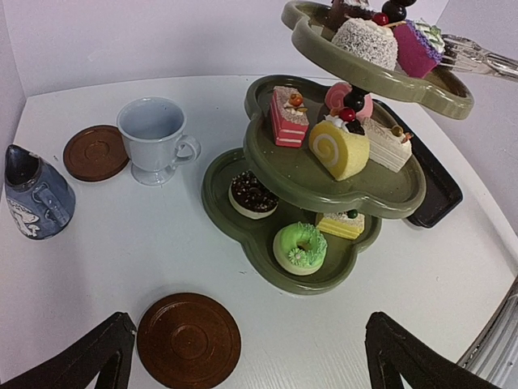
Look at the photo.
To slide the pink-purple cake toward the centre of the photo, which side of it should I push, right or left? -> Right
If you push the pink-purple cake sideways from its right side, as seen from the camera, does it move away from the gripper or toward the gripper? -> Toward the gripper
